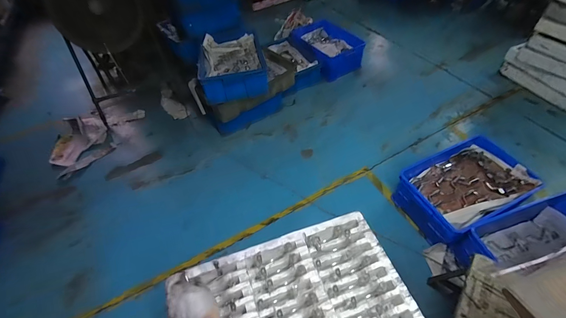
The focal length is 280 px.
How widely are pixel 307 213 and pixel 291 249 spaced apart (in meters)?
0.697

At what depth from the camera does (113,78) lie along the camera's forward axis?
2395 millimetres

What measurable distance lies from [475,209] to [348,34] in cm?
166.2

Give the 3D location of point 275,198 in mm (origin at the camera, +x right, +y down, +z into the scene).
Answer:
(-46, 243, 1731)

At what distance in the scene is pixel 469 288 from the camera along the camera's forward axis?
819mm

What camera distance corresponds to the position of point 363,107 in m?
2.054

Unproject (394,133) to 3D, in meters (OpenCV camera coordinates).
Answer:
(0.747, -0.169, 1.876)

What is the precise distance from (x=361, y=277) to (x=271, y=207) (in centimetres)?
106.8

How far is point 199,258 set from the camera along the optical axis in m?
1.332

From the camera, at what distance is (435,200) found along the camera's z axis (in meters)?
1.309

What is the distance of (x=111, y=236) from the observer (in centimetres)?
154.8

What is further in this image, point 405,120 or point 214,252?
point 405,120

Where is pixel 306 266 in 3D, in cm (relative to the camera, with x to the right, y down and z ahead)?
(6.0, 27.1, 70.8)

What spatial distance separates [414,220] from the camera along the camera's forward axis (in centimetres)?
136.7

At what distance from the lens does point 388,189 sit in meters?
1.506

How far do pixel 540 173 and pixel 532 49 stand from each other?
0.813m

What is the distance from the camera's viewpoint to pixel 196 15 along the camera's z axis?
1.642m

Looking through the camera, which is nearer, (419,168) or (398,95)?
(419,168)

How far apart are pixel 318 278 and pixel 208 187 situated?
121.0cm

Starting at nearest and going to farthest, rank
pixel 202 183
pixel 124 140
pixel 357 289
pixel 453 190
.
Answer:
1. pixel 357 289
2. pixel 453 190
3. pixel 202 183
4. pixel 124 140

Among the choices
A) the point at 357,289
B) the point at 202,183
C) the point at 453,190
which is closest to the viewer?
the point at 357,289

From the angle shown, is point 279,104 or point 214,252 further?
point 279,104

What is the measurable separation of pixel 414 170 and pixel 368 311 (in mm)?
953
